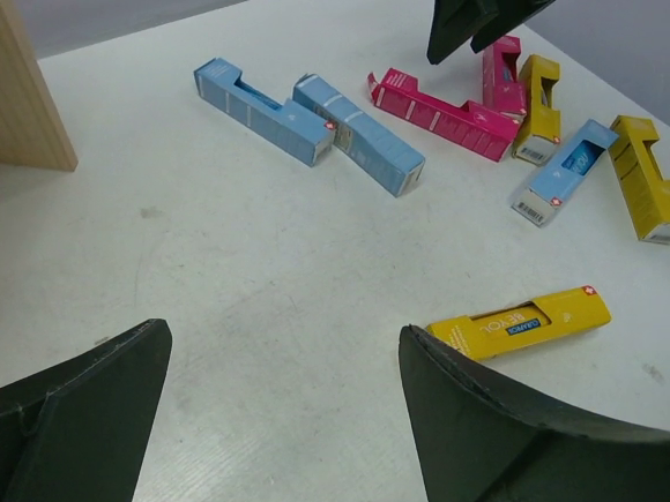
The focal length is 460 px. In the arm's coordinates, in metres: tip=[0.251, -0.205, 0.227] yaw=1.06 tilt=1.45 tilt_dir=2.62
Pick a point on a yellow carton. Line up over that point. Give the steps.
Yellow carton: pixel (556, 316)
Spot straight below the gripper: (259, 460)
Error right in the picture ≈ 0.238 m
Error up in the picture ≈ 0.114 m
Picture right, in the arm's axes = (cos(yaw), sin(yaw)) = (cos(1.06), sin(1.06)) = (0.489, 0.872)
Picture up, in the arm's axes = (-sin(yaw), cos(yaw)) = (-0.872, 0.489)
Move = error right * picture right + error up * picture up = 0.238 * (0.489, 0.872) + 0.114 * (-0.872, 0.489) = (0.017, 0.263) m
New position = tip + move = (0.251, -0.205) + (0.017, 0.263) = (0.268, 0.058) m
Length of the move = sqrt(0.017^2 + 0.263^2) = 0.264 m
Already lined up (within 0.02 m)? 0.264 >= 0.02, so no
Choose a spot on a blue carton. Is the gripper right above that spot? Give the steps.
Blue carton: pixel (289, 126)
Spot straight below the gripper: (259, 460)
Error right in the picture ≈ 0.009 m
Error up in the picture ≈ 0.309 m
Picture right, in the arm's axes = (cos(yaw), sin(yaw)) = (cos(1.06), sin(1.06)) = (0.489, 0.872)
Picture up, in the arm's axes = (-sin(yaw), cos(yaw)) = (-0.872, 0.489)
Move = error right * picture right + error up * picture up = 0.009 * (0.489, 0.872) + 0.309 * (-0.872, 0.489) = (-0.265, 0.159) m
New position = tip + move = (0.251, -0.205) + (-0.265, 0.159) = (-0.014, -0.046) m
Length of the move = sqrt((-0.265)^2 + 0.159^2) = 0.309 m
Lined up (within 0.02 m)? 0.309 >= 0.02, so no
